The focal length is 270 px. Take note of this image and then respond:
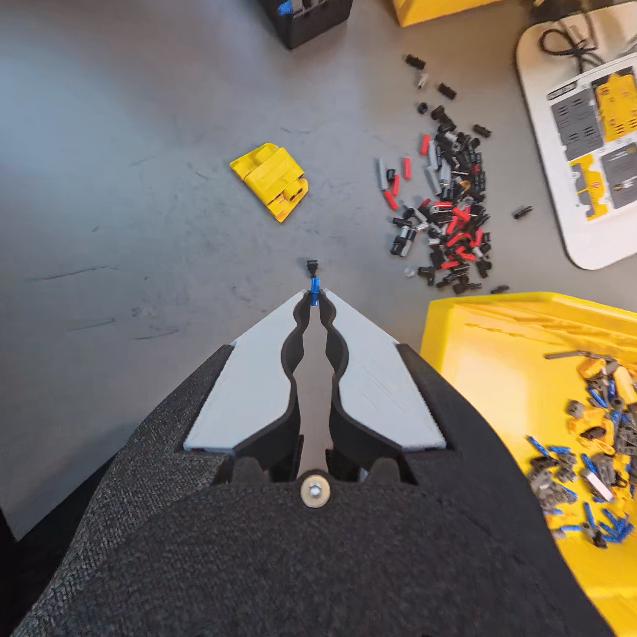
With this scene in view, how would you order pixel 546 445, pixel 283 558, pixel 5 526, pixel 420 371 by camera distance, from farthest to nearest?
pixel 546 445, pixel 5 526, pixel 420 371, pixel 283 558

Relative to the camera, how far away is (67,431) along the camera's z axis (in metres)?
0.184

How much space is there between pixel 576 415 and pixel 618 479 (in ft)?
0.287

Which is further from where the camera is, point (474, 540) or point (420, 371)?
point (420, 371)

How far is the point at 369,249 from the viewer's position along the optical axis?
221 mm

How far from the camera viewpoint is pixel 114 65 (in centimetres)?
18.3

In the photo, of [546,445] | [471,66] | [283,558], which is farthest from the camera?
[546,445]

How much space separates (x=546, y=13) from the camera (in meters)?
0.235

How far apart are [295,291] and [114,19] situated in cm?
22.0

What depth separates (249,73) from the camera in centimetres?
19.9

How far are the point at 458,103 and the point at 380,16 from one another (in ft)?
0.303

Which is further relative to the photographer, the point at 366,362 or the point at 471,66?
the point at 471,66

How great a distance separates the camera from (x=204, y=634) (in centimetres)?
3.6

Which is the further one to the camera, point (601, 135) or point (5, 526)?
point (601, 135)

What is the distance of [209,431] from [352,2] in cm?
29.8

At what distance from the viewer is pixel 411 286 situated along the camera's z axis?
229 mm

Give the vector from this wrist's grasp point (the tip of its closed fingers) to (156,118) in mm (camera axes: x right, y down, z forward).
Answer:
(-114, -126, 36)

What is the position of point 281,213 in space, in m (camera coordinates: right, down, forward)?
(-0.028, -0.080, 0.203)

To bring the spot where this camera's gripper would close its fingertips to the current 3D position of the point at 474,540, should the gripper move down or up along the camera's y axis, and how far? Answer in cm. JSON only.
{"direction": "down", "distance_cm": 5.2}

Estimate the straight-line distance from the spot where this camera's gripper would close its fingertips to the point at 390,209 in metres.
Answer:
0.120

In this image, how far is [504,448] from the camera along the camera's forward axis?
0.063m

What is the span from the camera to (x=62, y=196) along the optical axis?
0.180 meters

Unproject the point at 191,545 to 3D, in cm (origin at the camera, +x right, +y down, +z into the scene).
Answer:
(-2.1, 3.8, 4.4)

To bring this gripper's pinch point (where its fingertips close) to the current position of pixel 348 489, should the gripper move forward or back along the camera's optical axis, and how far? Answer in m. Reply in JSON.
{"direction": "back", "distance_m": 0.101}

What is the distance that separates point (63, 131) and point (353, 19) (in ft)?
0.754

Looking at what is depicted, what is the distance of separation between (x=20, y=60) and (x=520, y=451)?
19.05 inches

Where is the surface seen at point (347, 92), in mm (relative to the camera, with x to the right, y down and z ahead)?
(23, -180, 213)
